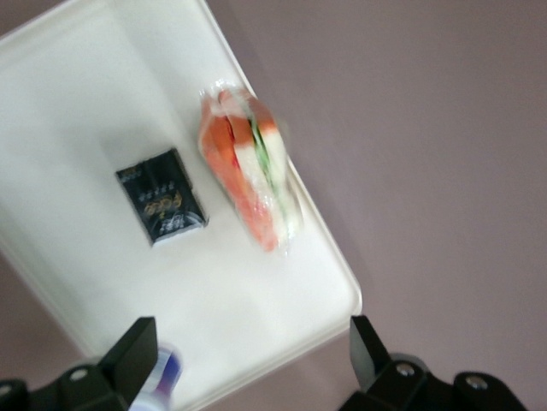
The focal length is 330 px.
### Work out how far the spot at pixel [508, 96] is from the camera's viewpoint. I need it in m. Just the number.
0.323

### which of the spot at pixel [297, 24] and the spot at pixel [534, 346] does the camera see from farther away
spot at pixel [534, 346]

### Looking at this photo, what's the depth of the spot at pixel [509, 116], in m? Just the number.
0.327

